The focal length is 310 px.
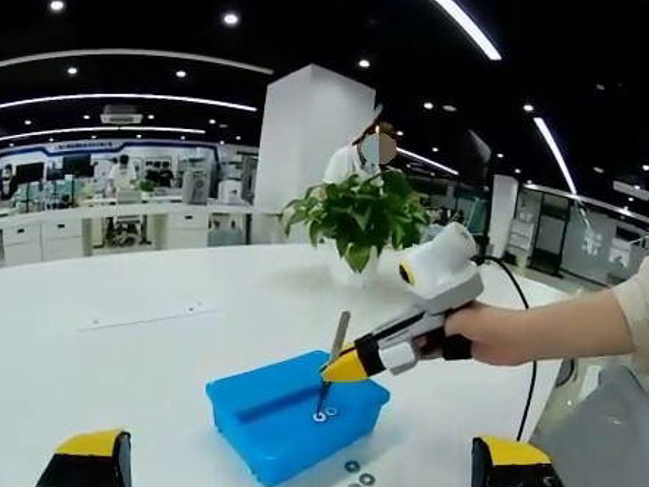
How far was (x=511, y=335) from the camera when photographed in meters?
0.239

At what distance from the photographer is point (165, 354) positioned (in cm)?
39.9

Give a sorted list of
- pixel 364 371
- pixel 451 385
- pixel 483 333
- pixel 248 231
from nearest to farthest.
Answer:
pixel 483 333, pixel 364 371, pixel 451 385, pixel 248 231

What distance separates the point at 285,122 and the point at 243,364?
3181 mm

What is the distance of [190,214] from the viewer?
259.2cm

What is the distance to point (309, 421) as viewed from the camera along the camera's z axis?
30.9 cm

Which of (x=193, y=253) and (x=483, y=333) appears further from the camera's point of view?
(x=193, y=253)

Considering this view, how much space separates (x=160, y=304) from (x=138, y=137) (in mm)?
5795

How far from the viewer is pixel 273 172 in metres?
3.375

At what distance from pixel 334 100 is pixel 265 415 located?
324.5 cm

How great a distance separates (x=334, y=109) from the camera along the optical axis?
3064 mm

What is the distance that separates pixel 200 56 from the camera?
3022mm

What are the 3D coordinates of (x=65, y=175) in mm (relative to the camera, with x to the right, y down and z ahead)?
(-4107, -1303, 3615)

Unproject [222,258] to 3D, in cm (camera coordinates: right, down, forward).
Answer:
(-34.1, 4.7, 99.6)

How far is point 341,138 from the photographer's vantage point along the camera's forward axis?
10.417ft

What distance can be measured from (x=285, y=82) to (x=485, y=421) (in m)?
3.640

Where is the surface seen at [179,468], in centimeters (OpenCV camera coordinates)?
(-13.5, 20.7, 20.8)

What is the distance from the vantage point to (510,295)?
3.332 ft

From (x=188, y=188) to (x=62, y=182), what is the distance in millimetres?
2776

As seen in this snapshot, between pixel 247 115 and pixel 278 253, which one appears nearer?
pixel 278 253

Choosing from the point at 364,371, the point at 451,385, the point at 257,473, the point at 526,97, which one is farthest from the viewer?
the point at 526,97

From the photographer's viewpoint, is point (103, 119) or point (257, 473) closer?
point (257, 473)

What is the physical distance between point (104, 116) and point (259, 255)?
5.254 m
